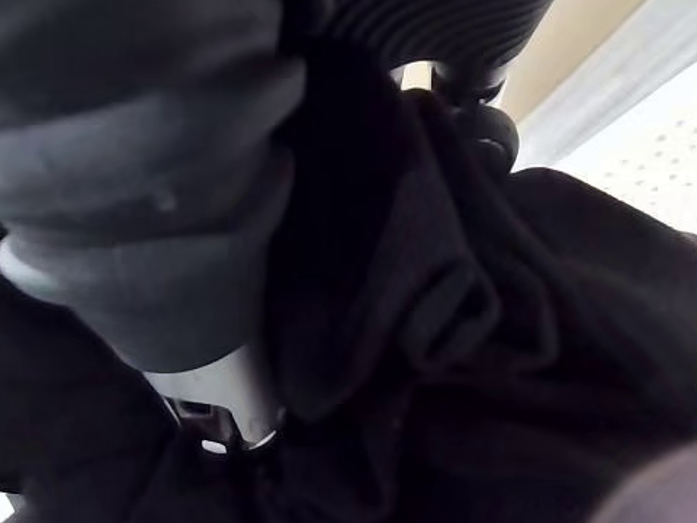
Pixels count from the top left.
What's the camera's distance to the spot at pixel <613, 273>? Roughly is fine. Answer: about 84 millimetres
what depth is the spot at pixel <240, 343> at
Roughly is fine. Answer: about 70 millimetres
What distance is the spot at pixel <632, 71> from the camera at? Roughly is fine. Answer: about 268 millimetres
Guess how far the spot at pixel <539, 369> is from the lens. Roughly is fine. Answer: about 81 millimetres
